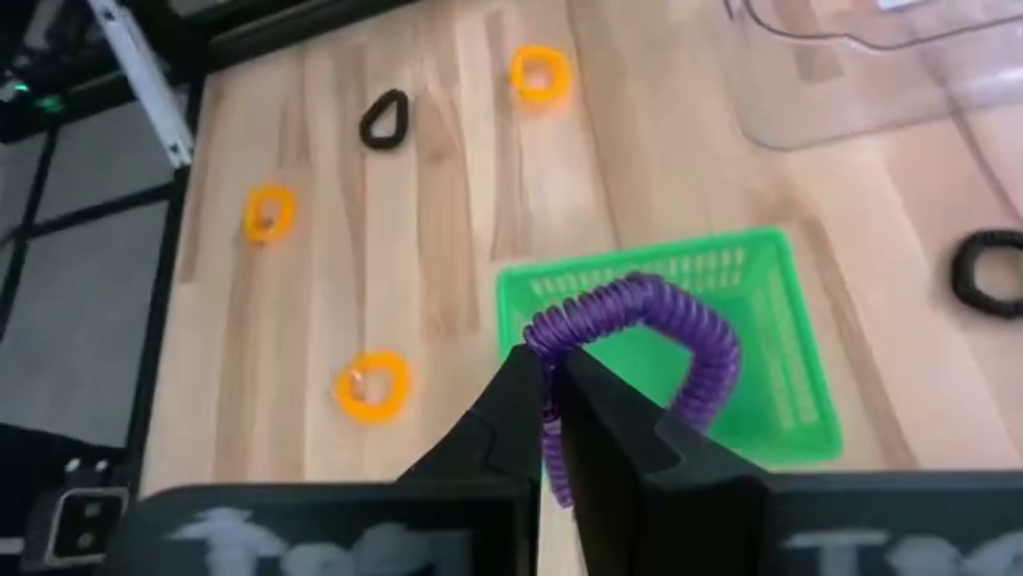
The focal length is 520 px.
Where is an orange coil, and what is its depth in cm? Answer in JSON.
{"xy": [534, 55], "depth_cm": 41.1}
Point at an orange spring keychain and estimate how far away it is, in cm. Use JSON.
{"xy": [386, 360], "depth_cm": 35.7}
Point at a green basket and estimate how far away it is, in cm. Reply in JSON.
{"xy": [776, 424], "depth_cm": 27.2}
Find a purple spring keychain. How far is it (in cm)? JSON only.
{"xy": [641, 298], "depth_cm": 11.0}
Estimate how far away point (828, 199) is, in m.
0.311
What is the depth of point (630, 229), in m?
0.341
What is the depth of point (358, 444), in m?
0.343
